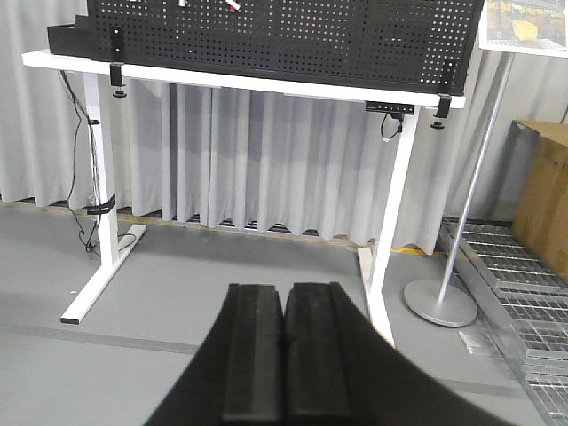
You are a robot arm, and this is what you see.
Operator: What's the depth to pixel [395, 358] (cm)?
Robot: Looks like 8 centimeters.
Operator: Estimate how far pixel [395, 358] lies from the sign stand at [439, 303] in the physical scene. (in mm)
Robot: Roughly 1753 millimeters.
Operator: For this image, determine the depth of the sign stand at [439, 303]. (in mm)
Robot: The sign stand at [439, 303] sits about 1694 millimeters away.
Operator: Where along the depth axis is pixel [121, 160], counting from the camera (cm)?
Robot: 206 centimeters.
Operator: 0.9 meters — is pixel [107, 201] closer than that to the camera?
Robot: no
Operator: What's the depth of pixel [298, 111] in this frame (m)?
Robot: The depth is 1.88 meters.
